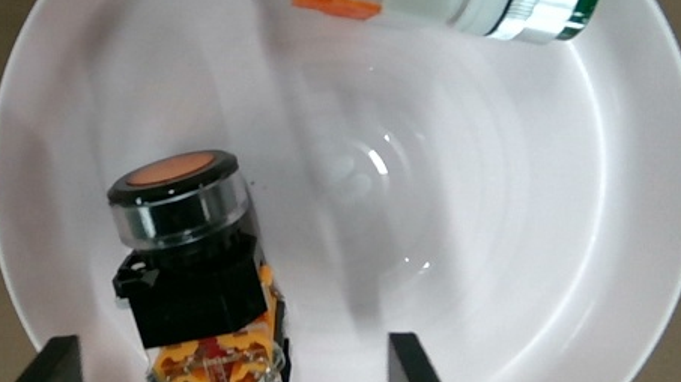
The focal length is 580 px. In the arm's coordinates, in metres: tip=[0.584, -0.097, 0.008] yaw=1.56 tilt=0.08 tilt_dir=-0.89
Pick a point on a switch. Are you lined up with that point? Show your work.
Switch: pixel (190, 277)
Where the gripper would land: (234, 349)
Gap right in the picture ≈ -0.009 m
Gap up in the picture ≈ 0.027 m
Picture right, in the arm's axes = (cos(yaw), sin(yaw)) = (cos(1.56), sin(1.56)) = (0.011, 1.000)
Picture up, in the arm's axes = (-sin(yaw), cos(yaw)) = (-1.000, 0.011)
Move = gap right × picture right + gap up × picture up = -0.009 × (0.011, 1.000) + 0.027 × (-1.000, 0.011) = (-0.027, -0.009) m
Target = tip + move = (0.584, -0.097) + (-0.027, -0.009) = (0.557, -0.106) m
Distance to move = √((-0.027)² + (-0.009)²) = 0.028 m
Lined up (within 0.02 m)? 0.028 ≥ 0.02, so no
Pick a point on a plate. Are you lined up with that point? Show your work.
Plate: pixel (466, 224)
Where the gripper would land: (234, 349)
Gap right in the picture ≈ 0.067 m
Gap up in the picture ≈ 0.032 m
Picture right, in the arm's axes = (cos(yaw), sin(yaw)) = (cos(1.56), sin(1.56)) = (0.011, 1.000)
Picture up, in the arm's axes = (-sin(yaw), cos(yaw)) = (-1.000, 0.011)
Move = gap right × picture right + gap up × picture up = 0.067 × (0.011, 1.000) + 0.032 × (-1.000, 0.011) = (-0.031, 0.067) m
Target = tip + move = (0.584, -0.097) + (-0.031, 0.067) = (0.553, -0.030) m
Distance to move = √((-0.031)² + 0.067²) = 0.074 m
Lined up (within 0.02 m)? 0.074 ≥ 0.02, so no
